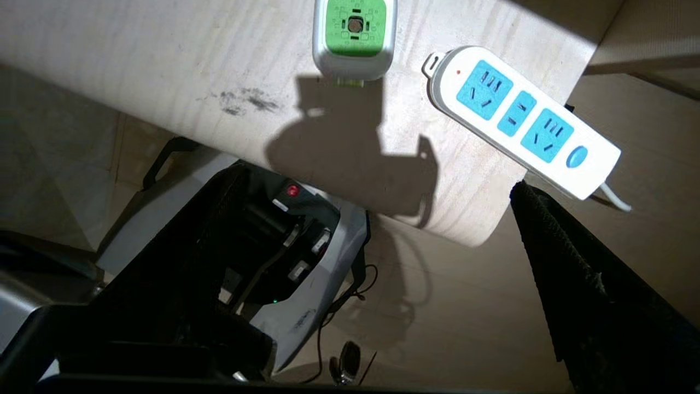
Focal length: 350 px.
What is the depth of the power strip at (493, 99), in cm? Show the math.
Real size: about 17.5 cm
Edges: (429, 56), (607, 176)
Size in the image = sqrt((607 - 429)^2 + (176 - 56)^2) = 215 px
Distance from the camera = focal length * real size / size in the image = 350 * 17.5 / 215 = 28.5 cm
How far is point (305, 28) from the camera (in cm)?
28.8
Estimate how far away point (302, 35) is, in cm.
28.9
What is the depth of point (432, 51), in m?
0.299
